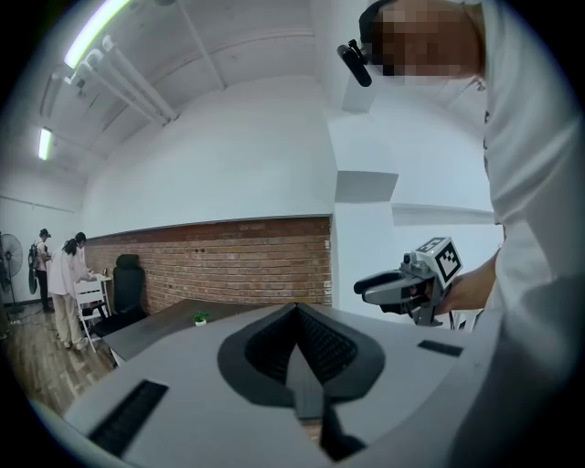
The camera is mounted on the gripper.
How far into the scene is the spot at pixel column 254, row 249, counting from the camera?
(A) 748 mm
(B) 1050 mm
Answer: B
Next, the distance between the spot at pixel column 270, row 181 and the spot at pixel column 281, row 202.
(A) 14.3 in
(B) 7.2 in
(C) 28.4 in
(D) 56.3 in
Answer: B
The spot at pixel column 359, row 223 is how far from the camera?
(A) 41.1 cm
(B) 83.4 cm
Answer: B
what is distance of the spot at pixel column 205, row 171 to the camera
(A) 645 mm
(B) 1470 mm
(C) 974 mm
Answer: C
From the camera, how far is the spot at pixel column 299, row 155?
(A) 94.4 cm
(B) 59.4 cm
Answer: A
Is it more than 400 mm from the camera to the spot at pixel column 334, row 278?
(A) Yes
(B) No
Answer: A
